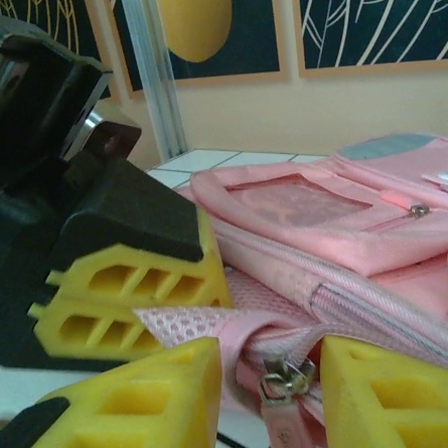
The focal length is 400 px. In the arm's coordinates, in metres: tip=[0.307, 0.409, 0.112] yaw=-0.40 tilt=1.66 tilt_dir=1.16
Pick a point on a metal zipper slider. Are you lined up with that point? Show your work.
Metal zipper slider: pixel (287, 382)
Spot straight below the gripper: (274, 389)
Offset right in the image ≈ 0.004 m
Offset up in the image ≈ 0.002 m
Image right, in the arm's axes = (cos(yaw), sin(yaw)) = (cos(-0.40), sin(-0.40)) = (0.921, -0.389)
Image up, in the arm's axes = (-sin(yaw), cos(yaw)) = (0.389, 0.921)
Move = offset right × image right + offset up × image up = 0.004 × (0.921, -0.389) + 0.002 × (0.389, 0.921) = (0.004, 0.000) m
Target = tip + move = (0.307, 0.409) + (0.004, 0.000) = (0.311, 0.409) m
Length of the move = √(0.004² + 0.000²) = 0.004 m
Lined up (within 0.02 m)? 0.004 < 0.02, so yes
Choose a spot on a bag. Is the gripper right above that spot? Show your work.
Bag: pixel (347, 236)
Spot straight below the gripper: (274, 389)
Offset right in the image ≈ 0.034 m
Offset up in the image ≈ 0.077 m
Image right, in the arm's axes = (cos(yaw), sin(yaw)) = (cos(-0.40), sin(-0.40)) = (0.921, -0.389)
Image up, in the arm's axes = (-sin(yaw), cos(yaw)) = (0.389, 0.921)
Move = offset right × image right + offset up × image up = 0.034 × (0.921, -0.389) + 0.077 × (0.389, 0.921) = (0.061, 0.058) m
Target = tip + move = (0.307, 0.409) + (0.061, 0.058) = (0.368, 0.467) m
Length of the move = √(0.061² + 0.058²) = 0.084 m
Lined up (within 0.02 m)? 0.084 ≥ 0.02, so no
